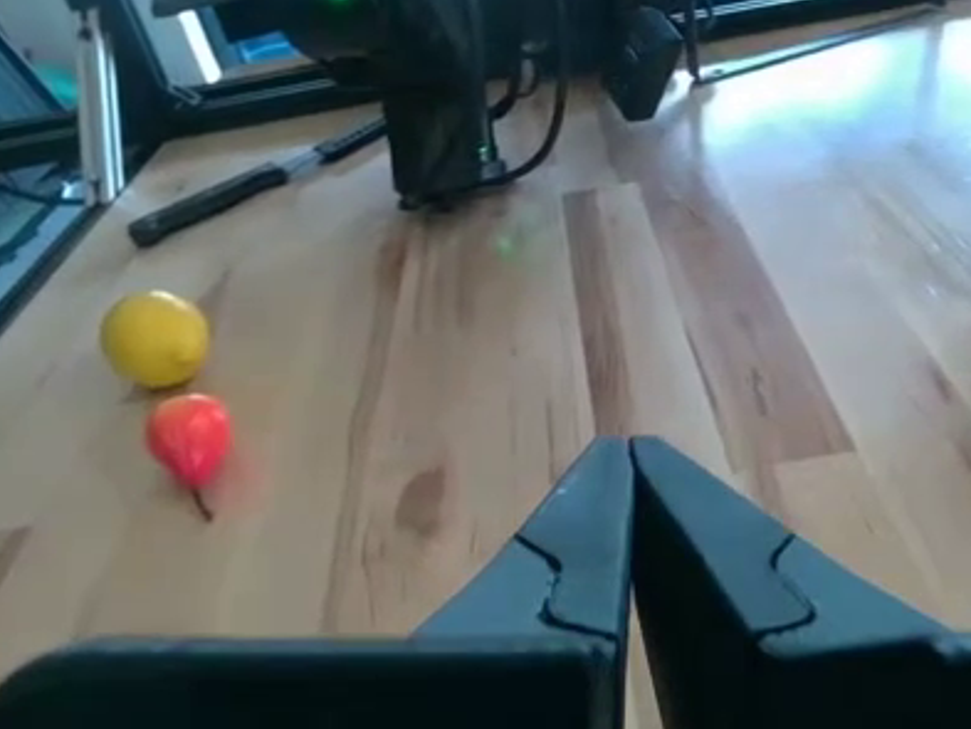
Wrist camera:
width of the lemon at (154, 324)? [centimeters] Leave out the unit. 4.5
